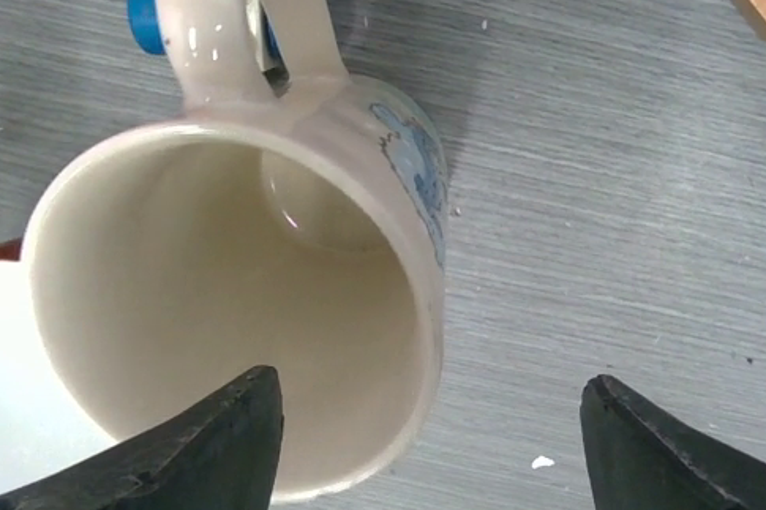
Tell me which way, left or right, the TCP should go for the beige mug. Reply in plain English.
Relative to the end effector, the beige mug falls on the left.
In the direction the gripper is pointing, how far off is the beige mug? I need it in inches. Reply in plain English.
The approach depth from the fingertips to the beige mug is about 3.3 in.
